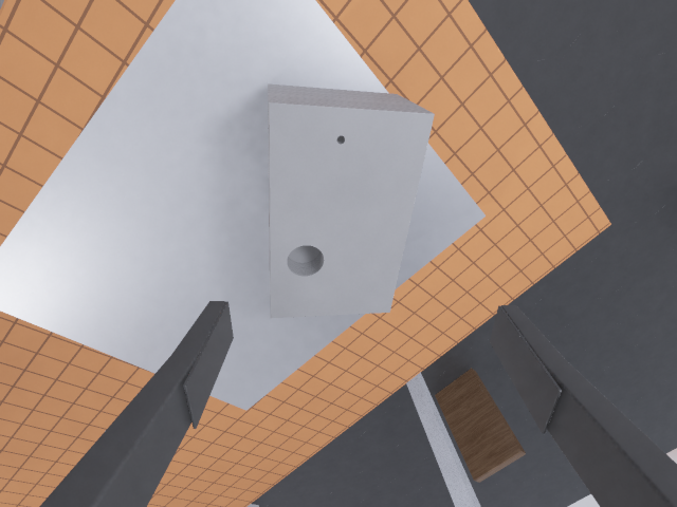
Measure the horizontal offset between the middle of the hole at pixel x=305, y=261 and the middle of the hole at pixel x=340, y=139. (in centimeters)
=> 9.5 cm
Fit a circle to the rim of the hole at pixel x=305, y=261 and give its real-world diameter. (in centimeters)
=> 2.9 cm
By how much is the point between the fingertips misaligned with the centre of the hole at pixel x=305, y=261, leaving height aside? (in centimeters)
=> 6.2 cm
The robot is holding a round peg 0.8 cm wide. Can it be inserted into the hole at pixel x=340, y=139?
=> nope
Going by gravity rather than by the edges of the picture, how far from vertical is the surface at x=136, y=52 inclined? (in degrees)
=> 87°
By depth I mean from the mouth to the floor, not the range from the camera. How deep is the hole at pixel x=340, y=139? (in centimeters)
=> 0.6 cm
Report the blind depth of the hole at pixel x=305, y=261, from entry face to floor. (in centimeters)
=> 1.9 cm
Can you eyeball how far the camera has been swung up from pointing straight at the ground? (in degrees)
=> 34°
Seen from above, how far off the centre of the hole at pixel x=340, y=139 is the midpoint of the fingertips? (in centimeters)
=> 3.4 cm
